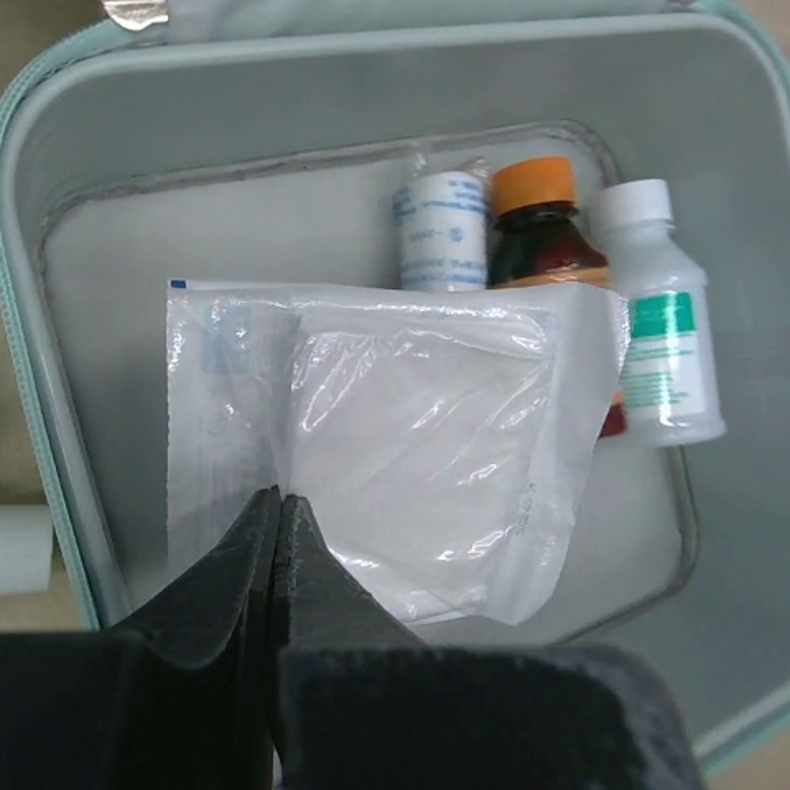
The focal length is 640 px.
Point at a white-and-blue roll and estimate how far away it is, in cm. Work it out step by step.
Position in the image: (441, 232)
Edge pixels: (397, 227), (487, 227)
Apparent size = 487 − 397 = 90 px
Real size ≈ 3.1 cm
Distance = focal length × real size ÷ apparent size = 640 × 3.1 ÷ 90 = 22.0 cm
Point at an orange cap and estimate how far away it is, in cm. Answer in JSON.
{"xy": [534, 183], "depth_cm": 22.2}
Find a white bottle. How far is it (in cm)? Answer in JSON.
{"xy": [660, 329], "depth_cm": 22.9}
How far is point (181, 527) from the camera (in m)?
0.14
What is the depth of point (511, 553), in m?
0.16
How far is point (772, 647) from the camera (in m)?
0.23
